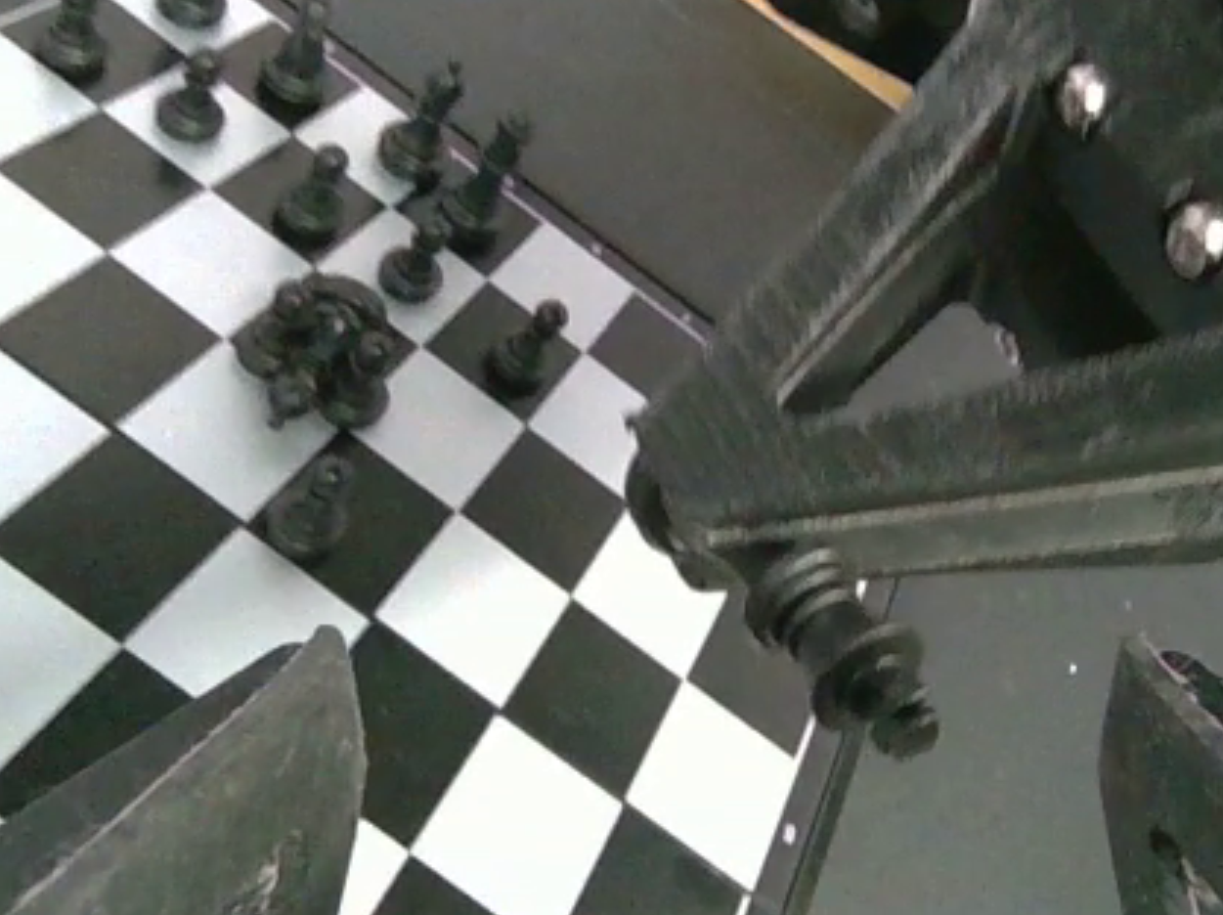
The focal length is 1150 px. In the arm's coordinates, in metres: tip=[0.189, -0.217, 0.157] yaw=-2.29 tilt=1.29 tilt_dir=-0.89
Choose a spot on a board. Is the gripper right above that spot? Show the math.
Board: at (36, 467)
Where the gripper would land: below the image
Error right in the image ≈ -0.074 m
Error up in the image ≈ 0.086 m
Image right, in the arm's axes = (cos(yaw), sin(yaw)) = (cos(-2.29), sin(-2.29)) = (-0.659, -0.752)
Image up, in the arm's axes = (-sin(yaw), cos(yaw)) = (0.752, -0.659)
Move = error right × image right + error up × image up = -0.074 × (-0.659, -0.752) + 0.086 × (0.752, -0.659) = (0.113, -0.001) m
Goal = tip + move = (0.189, -0.217) + (0.113, -0.001) = (0.302, -0.218) m
Distance to move = √(0.113² + (-0.001)²) = 0.113 m
Lined up (within 0.02 m)? 0.113 ≥ 0.02, so no
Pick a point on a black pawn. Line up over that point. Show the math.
Black pawn: at (68, 45)
Where the gripper would land: below the image
Error right in the image ≈ -0.111 m
Error up in the image ≈ 0.190 m
Image right, in the arm's axes = (cos(yaw), sin(yaw)) = (cos(-2.29), sin(-2.29)) = (-0.659, -0.752)
Image up, in the arm's axes = (-sin(yaw), cos(yaw)) = (0.752, -0.659)
Move = error right × image right + error up × image up = -0.111 × (-0.659, -0.752) + 0.190 × (0.752, -0.659) = (0.216, -0.042) m
Goal = tip + move = (0.189, -0.217) + (0.216, -0.042) = (0.405, -0.259) m
Distance to move = √(0.216² + (-0.042)²) = 0.220 m
Lined up to begin with (within 0.02 m)? 0.220 ≥ 0.02, so no
